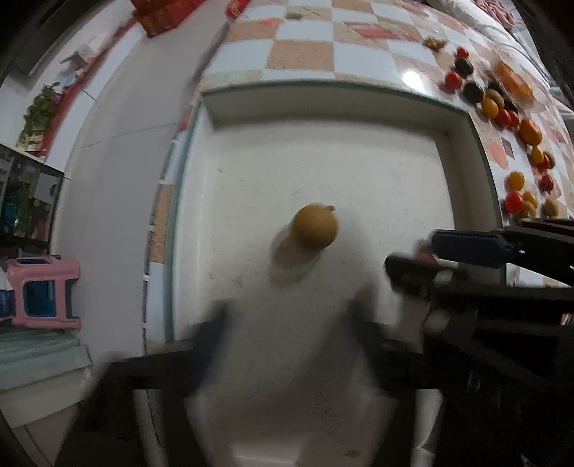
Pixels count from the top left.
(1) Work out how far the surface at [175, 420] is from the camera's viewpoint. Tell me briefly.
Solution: 4.3 centimetres from the camera.
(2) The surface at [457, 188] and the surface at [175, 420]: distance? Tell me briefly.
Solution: roughly 21.4 centimetres
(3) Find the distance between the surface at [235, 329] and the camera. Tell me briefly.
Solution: Somewhere near 13.2 centimetres.
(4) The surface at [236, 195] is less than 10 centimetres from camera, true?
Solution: no
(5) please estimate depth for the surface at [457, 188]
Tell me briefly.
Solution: The depth is 13.5 centimetres.
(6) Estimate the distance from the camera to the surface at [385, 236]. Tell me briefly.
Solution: Roughly 13.4 centimetres from the viewpoint.
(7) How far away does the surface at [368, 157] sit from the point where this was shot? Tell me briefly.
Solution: I'd say 14.3 centimetres.
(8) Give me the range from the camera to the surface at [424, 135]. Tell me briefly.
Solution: Roughly 14.3 centimetres.
